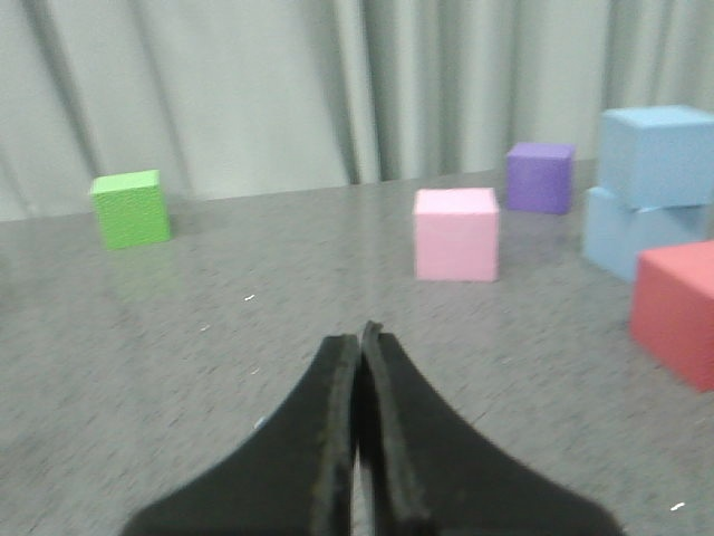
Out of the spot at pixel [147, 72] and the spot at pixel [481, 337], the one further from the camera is the spot at pixel [147, 72].
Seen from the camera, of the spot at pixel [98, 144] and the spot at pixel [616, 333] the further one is the spot at pixel [98, 144].
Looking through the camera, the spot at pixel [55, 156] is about 63 centimetres away.
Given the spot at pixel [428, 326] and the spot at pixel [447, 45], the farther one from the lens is the spot at pixel [447, 45].
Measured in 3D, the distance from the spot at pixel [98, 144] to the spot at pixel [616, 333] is 56 centimetres.
